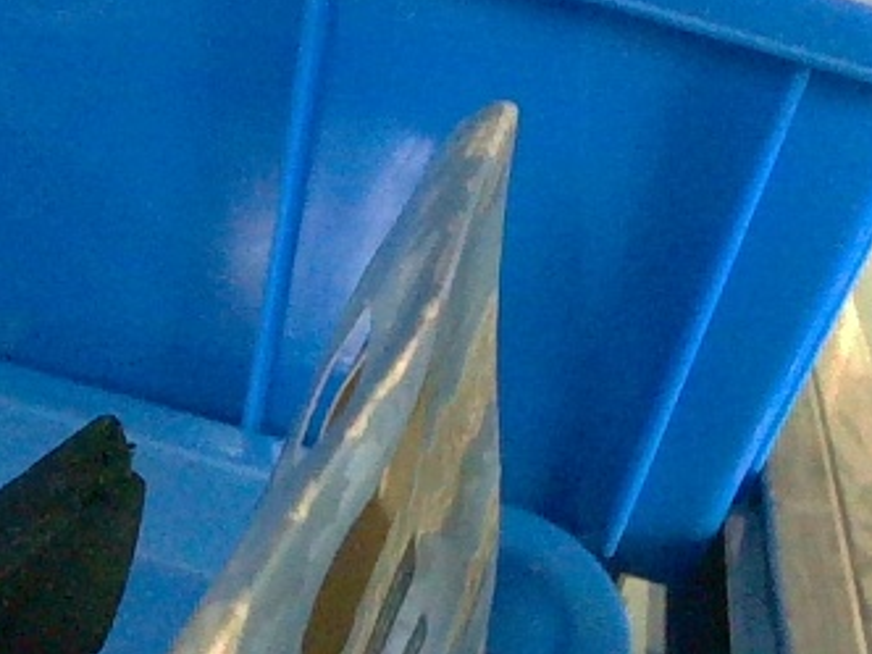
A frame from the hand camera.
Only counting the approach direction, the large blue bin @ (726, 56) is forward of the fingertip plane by 127 mm.
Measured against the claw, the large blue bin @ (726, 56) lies right.
